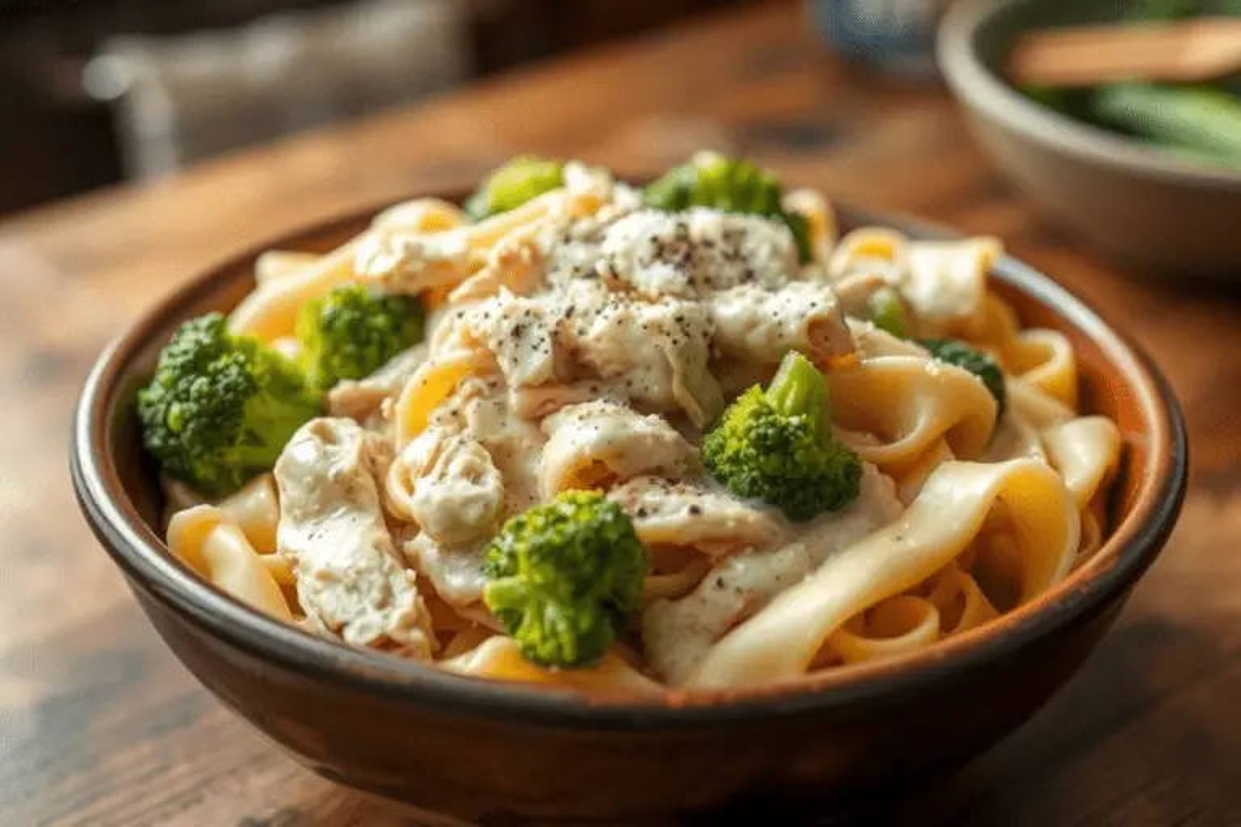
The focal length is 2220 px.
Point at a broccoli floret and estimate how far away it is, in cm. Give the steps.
Location: (220, 406)
Opposite edges: (157, 459), (281, 356)
Size in pixels = √((281 - 157)² + (459 - 356)²) = 161 px
Actual size ≈ 3.3 cm
Depth = focal length × actual size / size in pixels = 2220 × 3.3 / 161 = 45.5 cm
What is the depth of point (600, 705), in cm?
35.6
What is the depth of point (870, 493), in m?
0.425
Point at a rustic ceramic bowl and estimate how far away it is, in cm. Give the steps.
Location: (629, 735)
Opposite edges: (168, 638), (1097, 638)
Size in pixels = 1097 - 168 = 929 px
Actual size ≈ 15.7 cm
Depth = focal length × actual size / size in pixels = 2220 × 15.7 / 929 = 37.5 cm
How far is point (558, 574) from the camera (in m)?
0.382
